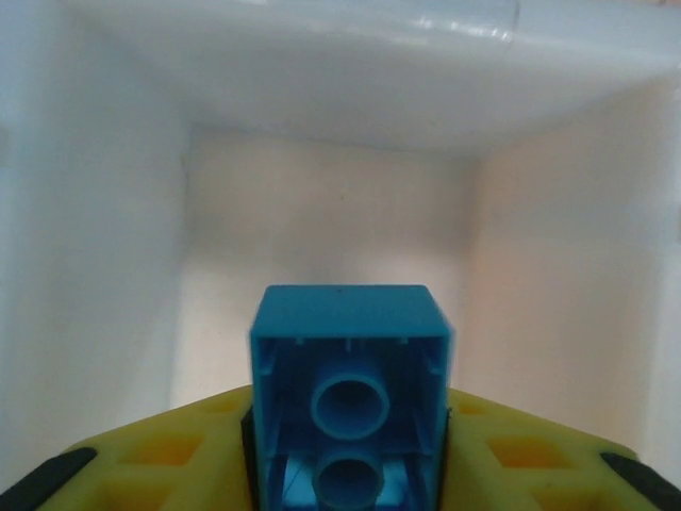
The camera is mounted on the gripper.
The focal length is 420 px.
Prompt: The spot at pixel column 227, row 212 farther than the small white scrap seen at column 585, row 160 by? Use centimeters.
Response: I can't see the small white scrap here.

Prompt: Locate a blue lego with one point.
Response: column 351, row 367

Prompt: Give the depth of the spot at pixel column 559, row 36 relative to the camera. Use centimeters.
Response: 6.6 cm.

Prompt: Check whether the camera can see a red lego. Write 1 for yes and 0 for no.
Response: 0

